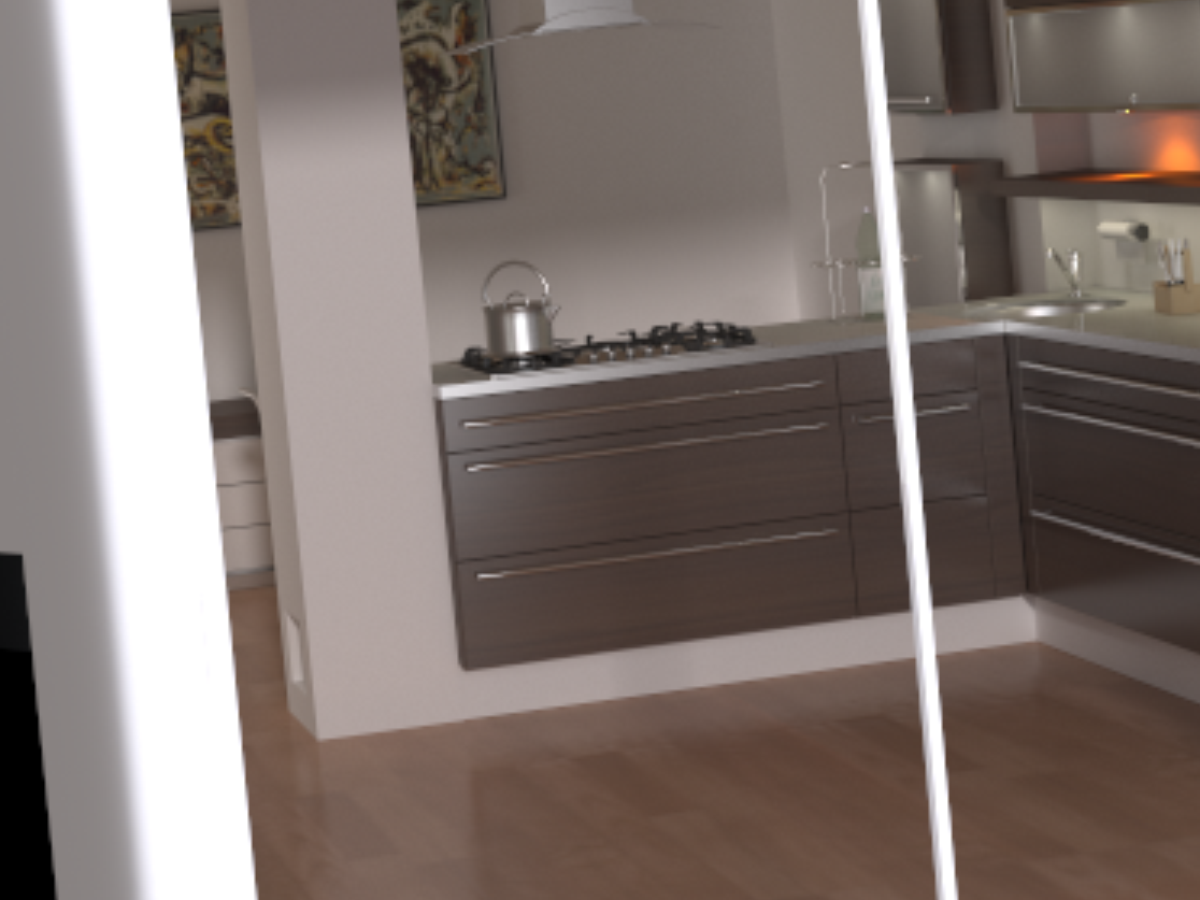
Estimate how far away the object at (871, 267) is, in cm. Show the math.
Edge pixels: (866, 210), (874, 319)
Physical span ≈ 31.0 cm
Span in pixels = sqrt((874 - 866)^2 + (319 - 210)^2) = 109 px
Focal length ≈ 2860 px
Distance from the camera = focal length * physical span / span in pixels = 2860 * 31.0 / 109 = 813.4 cm
